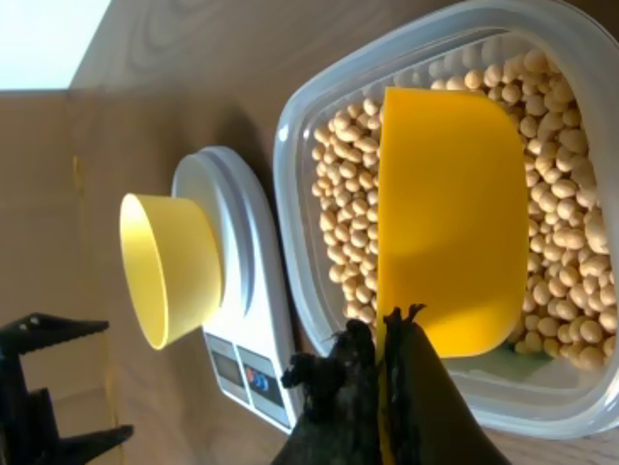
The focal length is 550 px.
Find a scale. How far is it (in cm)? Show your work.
Pixel: (246, 330)
Opposite edges: (209, 146), (271, 423)
Span in pixels = √((271 - 209)² + (423 - 146)²) = 284 px
Actual span ≈ 22.0 cm
Depth = focal length · actual span / span in pixels = 550 · 22.0 / 284 = 42.6 cm
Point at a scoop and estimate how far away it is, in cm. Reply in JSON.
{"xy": [455, 189], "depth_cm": 11.7}
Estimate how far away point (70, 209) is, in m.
1.10
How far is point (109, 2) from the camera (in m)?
0.75
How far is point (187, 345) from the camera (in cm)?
64.4
